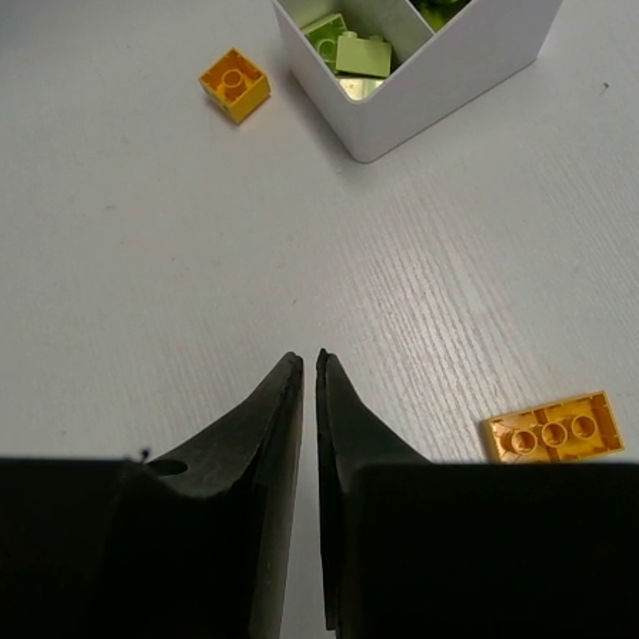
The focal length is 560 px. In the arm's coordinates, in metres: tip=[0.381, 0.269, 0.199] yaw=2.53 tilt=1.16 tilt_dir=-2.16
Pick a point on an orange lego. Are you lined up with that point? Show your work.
Orange lego: at (576, 428)
Where the gripper would land if lowered straight down: (340, 417)
Gap right in the image ≈ 0.129 m
Gap up in the image ≈ -0.007 m
Image right, in the arm's axes = (cos(yaw), sin(yaw)) = (cos(2.53), sin(2.53)) = (-0.819, 0.574)
Image up, in the arm's axes = (-sin(yaw), cos(yaw)) = (-0.574, -0.819)
Move = gap right × image right + gap up × image up = 0.129 × (-0.819, 0.574) + (-0.007) × (-0.574, -0.819) = (-0.102, 0.080) m
New position = tip + move = (0.381, 0.269) + (-0.102, 0.080) = (0.279, 0.349) m
Length of the move = √((-0.102)² + 0.080²) = 0.130 m
Lined up (within 0.02 m)? 0.130 ≥ 0.02, so no
